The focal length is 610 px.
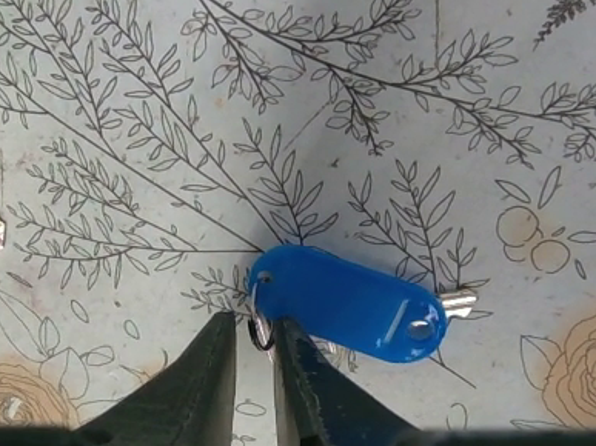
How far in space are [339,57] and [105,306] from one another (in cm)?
8.9

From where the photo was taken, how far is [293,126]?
0.449 ft

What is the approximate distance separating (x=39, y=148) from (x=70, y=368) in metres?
0.064

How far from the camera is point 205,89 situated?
137 mm

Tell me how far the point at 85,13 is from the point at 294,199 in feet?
0.208

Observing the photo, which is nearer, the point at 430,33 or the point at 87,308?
the point at 430,33

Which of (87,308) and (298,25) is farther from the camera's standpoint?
(87,308)

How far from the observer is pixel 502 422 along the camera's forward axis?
15.5 cm

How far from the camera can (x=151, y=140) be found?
0.142 meters

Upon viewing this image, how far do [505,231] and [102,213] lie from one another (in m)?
0.097

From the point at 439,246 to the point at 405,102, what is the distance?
0.034 meters

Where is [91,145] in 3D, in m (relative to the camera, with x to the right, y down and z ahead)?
(-0.050, -0.019, 0.145)

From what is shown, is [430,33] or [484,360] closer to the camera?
[430,33]

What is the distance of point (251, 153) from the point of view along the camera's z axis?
140 mm

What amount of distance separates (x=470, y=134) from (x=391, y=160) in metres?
0.017

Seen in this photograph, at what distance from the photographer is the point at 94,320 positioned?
16.1 centimetres

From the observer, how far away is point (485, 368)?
15.1 centimetres

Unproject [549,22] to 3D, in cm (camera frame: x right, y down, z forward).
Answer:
(4.9, -4.0, 12.4)

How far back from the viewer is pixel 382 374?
155 millimetres

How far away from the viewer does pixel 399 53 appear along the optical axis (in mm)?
129

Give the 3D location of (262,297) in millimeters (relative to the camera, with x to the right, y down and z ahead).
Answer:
(-9, 18, 145)
